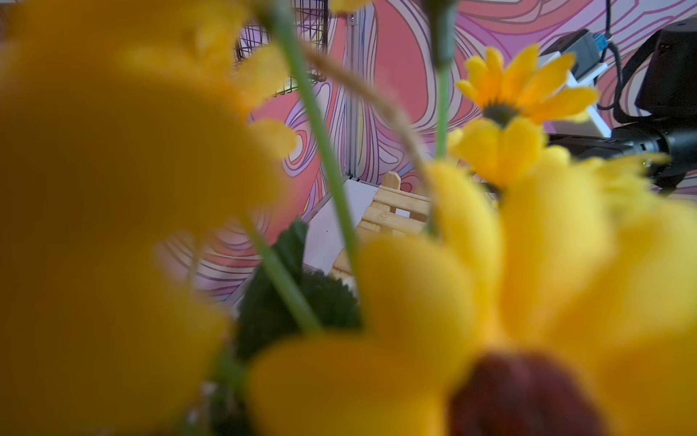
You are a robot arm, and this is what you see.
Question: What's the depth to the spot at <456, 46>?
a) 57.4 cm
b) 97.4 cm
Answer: a)

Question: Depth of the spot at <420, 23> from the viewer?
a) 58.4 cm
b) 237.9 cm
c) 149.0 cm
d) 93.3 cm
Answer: a)

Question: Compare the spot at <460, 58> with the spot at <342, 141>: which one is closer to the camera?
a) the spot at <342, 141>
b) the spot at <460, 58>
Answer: b)

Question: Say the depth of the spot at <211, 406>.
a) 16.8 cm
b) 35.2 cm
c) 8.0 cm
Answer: c)

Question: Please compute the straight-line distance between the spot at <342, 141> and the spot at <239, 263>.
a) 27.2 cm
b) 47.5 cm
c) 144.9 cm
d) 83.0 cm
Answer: b)

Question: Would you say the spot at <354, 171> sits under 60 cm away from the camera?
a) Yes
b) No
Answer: b)

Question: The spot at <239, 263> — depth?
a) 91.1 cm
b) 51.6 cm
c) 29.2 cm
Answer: b)

